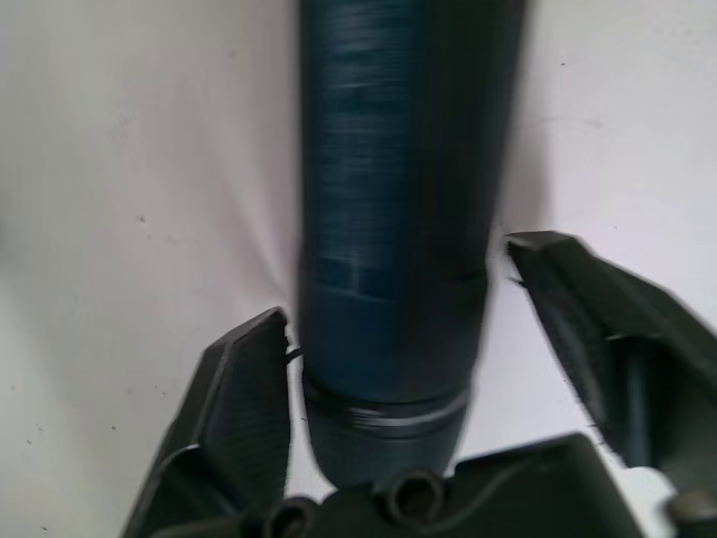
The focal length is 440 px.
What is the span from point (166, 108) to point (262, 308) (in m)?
0.050

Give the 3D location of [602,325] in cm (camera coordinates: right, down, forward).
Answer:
(3.7, 0.9, 6.5)

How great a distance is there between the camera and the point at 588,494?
0.157ft

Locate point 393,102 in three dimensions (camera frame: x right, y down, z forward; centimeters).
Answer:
(0.6, -2.5, 6.8)

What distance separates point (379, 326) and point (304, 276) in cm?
2.2

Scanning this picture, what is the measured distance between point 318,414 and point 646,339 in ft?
0.216

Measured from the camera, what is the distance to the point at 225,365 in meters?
0.076

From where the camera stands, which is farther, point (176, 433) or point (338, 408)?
point (338, 408)

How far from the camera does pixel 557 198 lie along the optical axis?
0.091m

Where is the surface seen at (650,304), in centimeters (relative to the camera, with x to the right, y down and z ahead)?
(4.4, 0.6, 6.6)

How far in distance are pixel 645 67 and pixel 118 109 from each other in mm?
108

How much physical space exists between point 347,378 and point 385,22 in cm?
6.4

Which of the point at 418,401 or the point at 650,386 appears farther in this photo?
the point at 418,401

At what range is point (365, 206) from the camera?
75 millimetres

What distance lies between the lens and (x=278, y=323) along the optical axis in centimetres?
10.0

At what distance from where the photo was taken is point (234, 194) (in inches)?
3.86

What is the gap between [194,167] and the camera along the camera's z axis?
0.098 metres

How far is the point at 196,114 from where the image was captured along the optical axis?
9.3cm

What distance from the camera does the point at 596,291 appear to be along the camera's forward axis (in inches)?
2.76

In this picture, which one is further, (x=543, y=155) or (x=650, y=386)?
(x=543, y=155)

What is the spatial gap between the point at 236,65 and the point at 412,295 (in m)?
0.056
